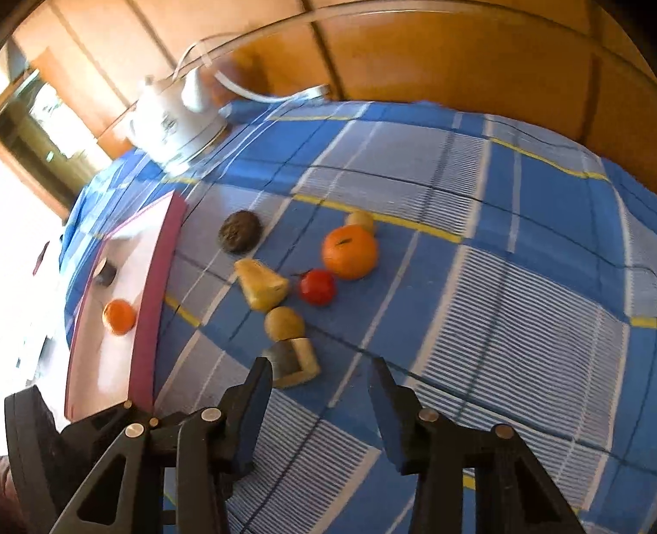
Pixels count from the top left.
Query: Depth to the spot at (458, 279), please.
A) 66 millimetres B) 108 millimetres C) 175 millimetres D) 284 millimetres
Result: C
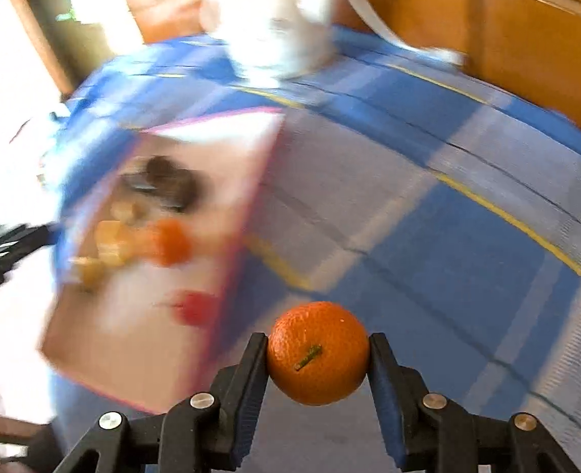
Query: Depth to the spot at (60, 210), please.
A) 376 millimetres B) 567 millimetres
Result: A
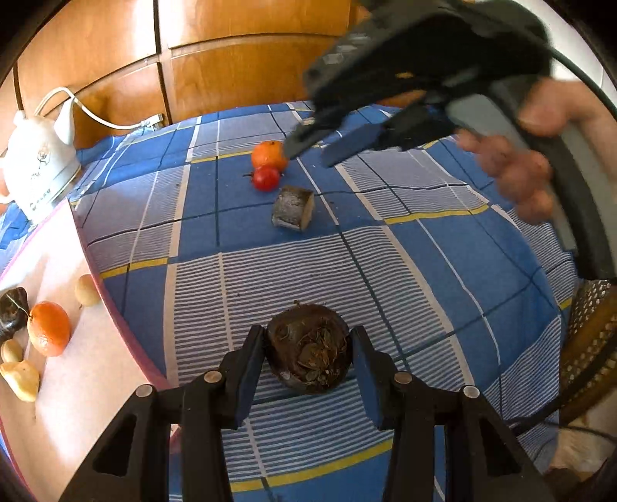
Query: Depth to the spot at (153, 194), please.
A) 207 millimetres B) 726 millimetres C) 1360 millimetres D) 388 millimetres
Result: A
